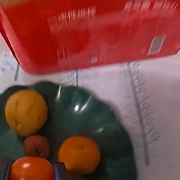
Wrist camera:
Out of the spot at (161, 7) and the spot at (162, 70), which one is the farther away?
the spot at (162, 70)
In terms of distance from the camera, by what margin does the spot at (176, 75) exceed the spot at (134, 31)? No need to be exact.
about 50 millimeters
Measure the straight-line distance from the green plate at pixel (116, 149) to the spot at (17, 88). No need to be exact.
about 151 millimeters
